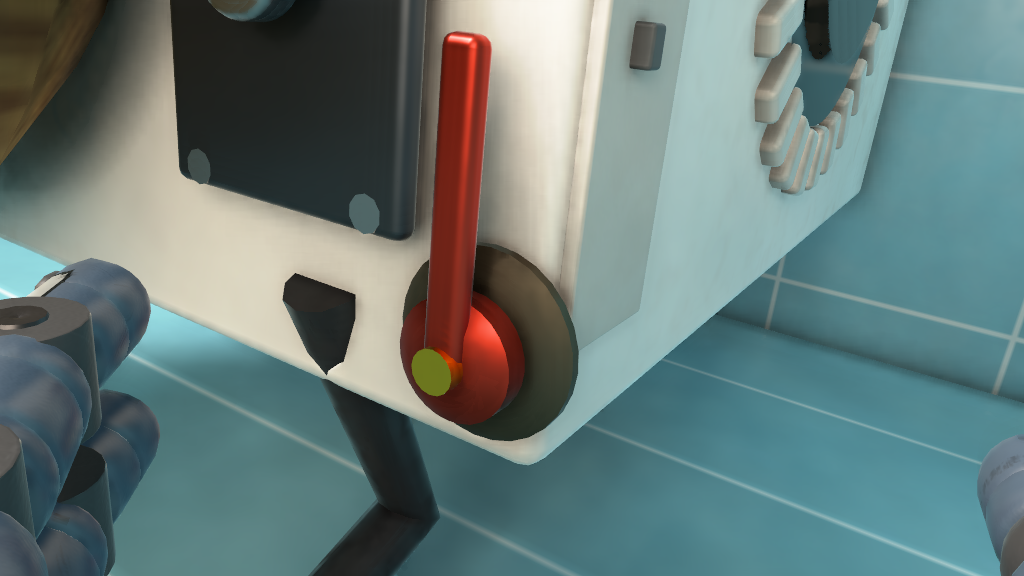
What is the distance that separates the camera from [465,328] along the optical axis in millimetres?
305

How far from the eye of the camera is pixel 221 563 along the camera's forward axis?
0.591 metres

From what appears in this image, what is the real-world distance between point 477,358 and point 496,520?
40.5 cm

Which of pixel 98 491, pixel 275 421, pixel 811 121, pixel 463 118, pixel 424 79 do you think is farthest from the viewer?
pixel 275 421

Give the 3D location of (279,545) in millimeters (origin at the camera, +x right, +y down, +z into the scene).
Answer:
(-185, 205, 616)

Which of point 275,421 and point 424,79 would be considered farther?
point 275,421

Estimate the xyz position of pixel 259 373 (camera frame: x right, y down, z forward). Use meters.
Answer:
(-0.287, 0.097, 0.880)

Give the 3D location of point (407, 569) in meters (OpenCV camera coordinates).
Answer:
(-0.082, 0.220, 0.604)

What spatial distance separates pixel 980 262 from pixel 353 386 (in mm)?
902

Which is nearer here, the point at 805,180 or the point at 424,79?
the point at 424,79

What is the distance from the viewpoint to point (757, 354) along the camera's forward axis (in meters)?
1.065

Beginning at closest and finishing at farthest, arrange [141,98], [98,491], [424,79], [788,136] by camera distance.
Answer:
[98,491], [424,79], [141,98], [788,136]

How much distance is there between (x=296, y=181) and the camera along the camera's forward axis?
1.152 ft

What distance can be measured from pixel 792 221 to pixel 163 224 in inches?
20.41

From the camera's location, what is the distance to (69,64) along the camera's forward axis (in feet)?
1.388

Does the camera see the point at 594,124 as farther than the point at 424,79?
No

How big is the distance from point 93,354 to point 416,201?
0.248 metres

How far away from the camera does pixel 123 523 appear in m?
0.623

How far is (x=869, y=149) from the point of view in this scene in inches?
39.47

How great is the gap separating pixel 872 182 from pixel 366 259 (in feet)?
2.852

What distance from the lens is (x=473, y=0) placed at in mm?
304

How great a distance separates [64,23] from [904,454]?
85.6 cm

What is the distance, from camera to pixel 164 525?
0.625m
